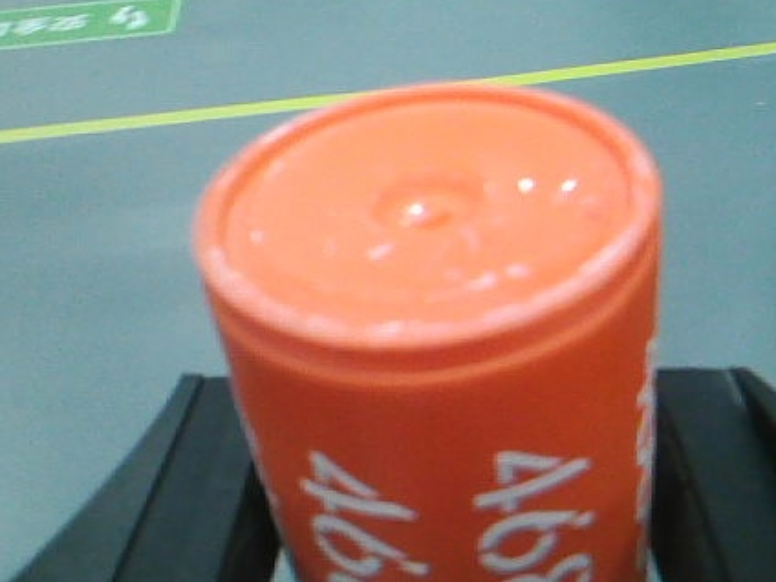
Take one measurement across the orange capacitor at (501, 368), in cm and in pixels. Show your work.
True size ≈ 3.9 cm
Endpoints: (229, 368), (654, 368)
Size in the image = 654 − 229 = 425 px
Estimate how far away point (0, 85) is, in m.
2.30
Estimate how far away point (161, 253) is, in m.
1.71
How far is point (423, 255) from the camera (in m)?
0.08
